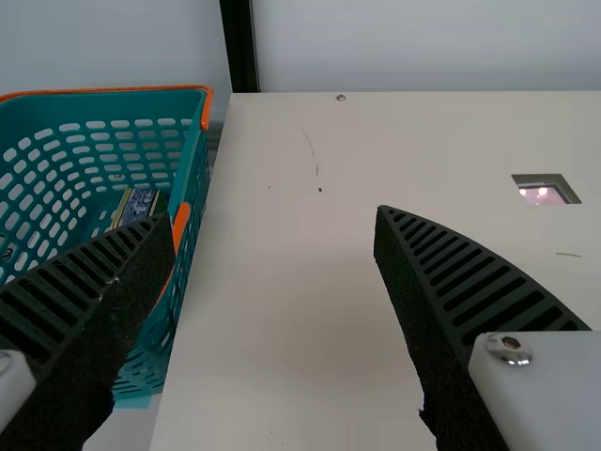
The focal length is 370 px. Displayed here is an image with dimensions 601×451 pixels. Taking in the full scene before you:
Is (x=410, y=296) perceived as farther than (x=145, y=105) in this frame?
No

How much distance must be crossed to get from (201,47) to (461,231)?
46.7 centimetres

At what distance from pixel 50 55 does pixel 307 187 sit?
483mm

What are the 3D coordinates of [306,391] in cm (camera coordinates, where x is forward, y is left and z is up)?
(28.1, -0.4, -13.2)

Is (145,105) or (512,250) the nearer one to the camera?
(512,250)

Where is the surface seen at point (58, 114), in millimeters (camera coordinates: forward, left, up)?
(499, 333, 145)

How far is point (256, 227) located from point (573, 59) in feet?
1.923

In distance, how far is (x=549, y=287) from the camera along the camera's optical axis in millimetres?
342

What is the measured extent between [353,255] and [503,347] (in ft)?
0.976

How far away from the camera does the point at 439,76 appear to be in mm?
605

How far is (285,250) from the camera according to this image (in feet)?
1.210

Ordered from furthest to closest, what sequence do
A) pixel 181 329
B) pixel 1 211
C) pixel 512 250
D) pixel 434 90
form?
pixel 434 90
pixel 1 211
pixel 512 250
pixel 181 329

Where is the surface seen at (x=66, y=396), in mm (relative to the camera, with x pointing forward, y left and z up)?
(74, 48, -36)

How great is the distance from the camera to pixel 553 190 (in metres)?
0.426

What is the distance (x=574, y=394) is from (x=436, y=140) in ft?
1.537

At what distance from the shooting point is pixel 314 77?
60.3 centimetres

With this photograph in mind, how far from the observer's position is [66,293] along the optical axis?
0.088 meters

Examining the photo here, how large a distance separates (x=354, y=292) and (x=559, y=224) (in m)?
0.244

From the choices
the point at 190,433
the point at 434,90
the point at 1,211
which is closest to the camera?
the point at 190,433

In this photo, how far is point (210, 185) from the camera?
43.1 cm

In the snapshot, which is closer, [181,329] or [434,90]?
[181,329]

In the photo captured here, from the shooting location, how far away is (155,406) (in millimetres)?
390

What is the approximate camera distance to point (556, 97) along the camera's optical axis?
560 mm
